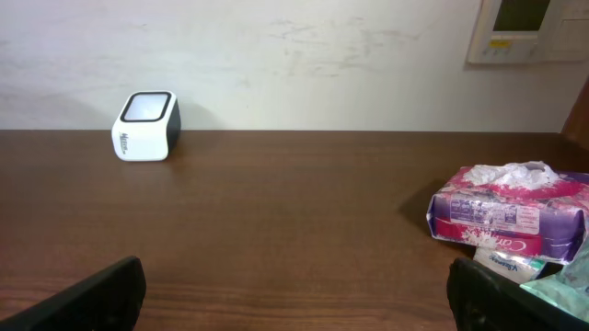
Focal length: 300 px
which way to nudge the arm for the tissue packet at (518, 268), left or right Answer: Right.
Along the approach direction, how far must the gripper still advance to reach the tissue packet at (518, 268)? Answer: Approximately 146 mm.
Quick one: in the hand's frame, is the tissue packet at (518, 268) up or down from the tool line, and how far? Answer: 136 mm down.
